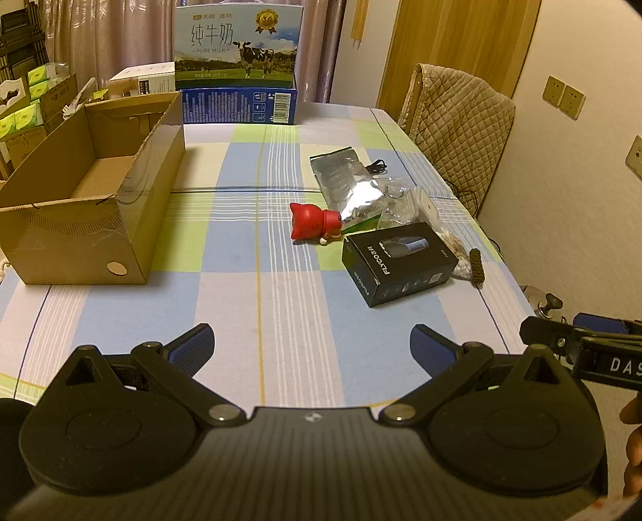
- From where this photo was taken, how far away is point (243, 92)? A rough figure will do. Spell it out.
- Fifty-nine centimetres
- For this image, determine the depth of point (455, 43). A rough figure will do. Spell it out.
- Seventy centimetres
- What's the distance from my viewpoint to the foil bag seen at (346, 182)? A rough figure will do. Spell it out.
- Forty-six centimetres
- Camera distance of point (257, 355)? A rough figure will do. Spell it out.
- Twenty-eight centimetres
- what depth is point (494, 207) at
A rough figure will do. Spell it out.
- One hundred centimetres
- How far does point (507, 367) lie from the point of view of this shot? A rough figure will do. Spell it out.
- Eight centimetres
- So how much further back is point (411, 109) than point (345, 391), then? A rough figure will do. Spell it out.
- Fifty-six centimetres
